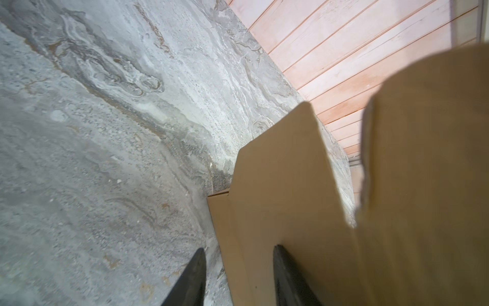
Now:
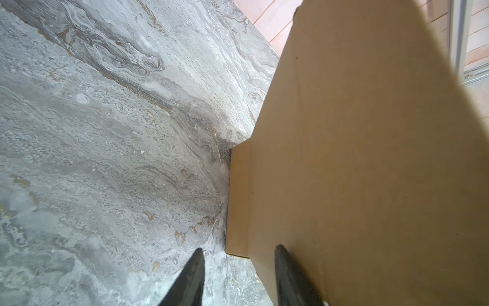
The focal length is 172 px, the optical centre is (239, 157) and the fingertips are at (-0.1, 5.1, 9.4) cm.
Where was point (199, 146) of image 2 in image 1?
[190, 177]
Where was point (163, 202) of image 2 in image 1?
[134, 244]
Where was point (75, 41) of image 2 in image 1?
[66, 54]
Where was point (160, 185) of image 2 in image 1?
[133, 222]
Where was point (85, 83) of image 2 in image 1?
[66, 99]
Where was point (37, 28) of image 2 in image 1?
[24, 38]
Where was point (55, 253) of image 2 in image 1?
out of view
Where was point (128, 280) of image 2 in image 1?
out of view
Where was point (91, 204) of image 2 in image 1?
[36, 244]
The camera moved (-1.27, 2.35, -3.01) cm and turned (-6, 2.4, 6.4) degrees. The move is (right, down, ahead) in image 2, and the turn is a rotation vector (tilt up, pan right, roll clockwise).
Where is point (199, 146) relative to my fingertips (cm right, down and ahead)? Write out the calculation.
Match in image 1: (190, 177)
Lens distortion: small, but non-square pixels can throw off triangulation
Depth ~ 25.1 cm
Right of the camera = (x - centre x) * depth / focal length = (199 - 239) * 25.1 / 172 = -5.8 cm
Down from the camera = (y - centre y) * depth / focal length = (146 - 157) * 25.1 / 172 = -1.6 cm
From the fingertips = (right, down, depth) - fingertips = (-5.8, -1.6, 25.1) - (-0.1, 5.1, 9.4) = (-5.7, -6.7, 15.7) cm
Would the fingertips close on that exact spot? no
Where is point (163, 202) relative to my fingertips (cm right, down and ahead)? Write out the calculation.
Match in image 1: (134, 244)
Lens distortion: small
Without the rotation = (134, 244) rotated by (6, -2.4, -6.4) degrees = (139, 235)
Shift in y = 235 - 202 = 33 px
Pixels from centre = 235 - 157 = 78 px
Depth = (focal length * move down - pixels from centre * move ahead) / shift = (172 * 2.35 - 78 * (-3.01)) / 33 = (404.2 - (-234.78)) / 33 = 638.98 / 33 = 19.4 cm
Right of the camera ~ -8.5 cm
Down from the camera ~ 4.7 cm
From the fingertips = (right, down, depth) - fingertips = (-8.5, 4.7, 19.4) - (-0.1, 5.1, 9.4) = (-8.4, -0.4, 10.0) cm
Would the fingertips close on that exact spot? no
